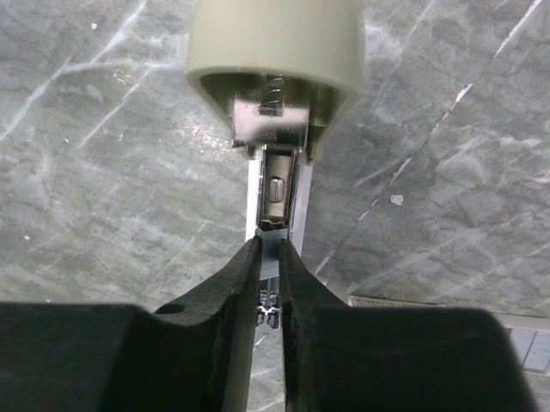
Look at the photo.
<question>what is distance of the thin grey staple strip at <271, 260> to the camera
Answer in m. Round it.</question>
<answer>0.15</answer>
